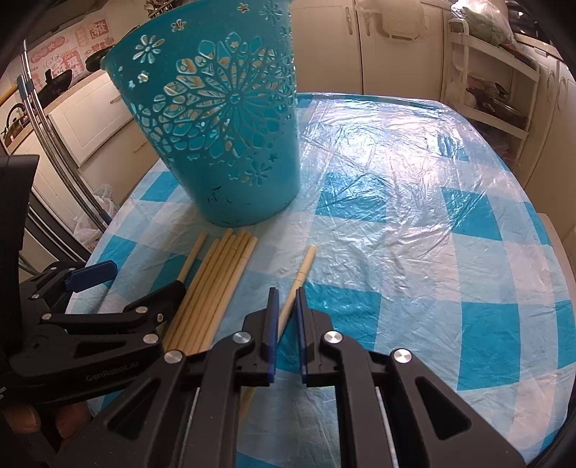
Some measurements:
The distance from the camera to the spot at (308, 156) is 22 cm.
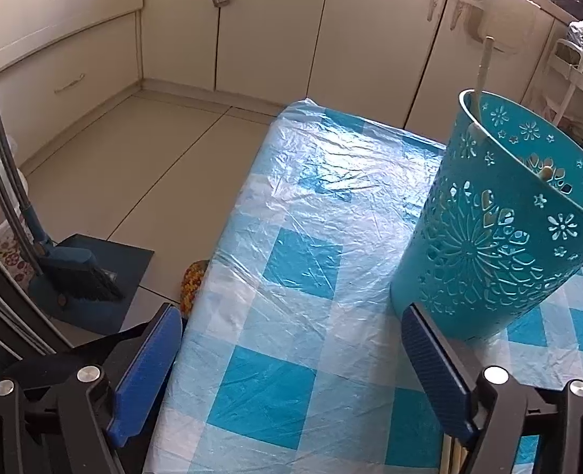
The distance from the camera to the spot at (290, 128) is 38 cm.
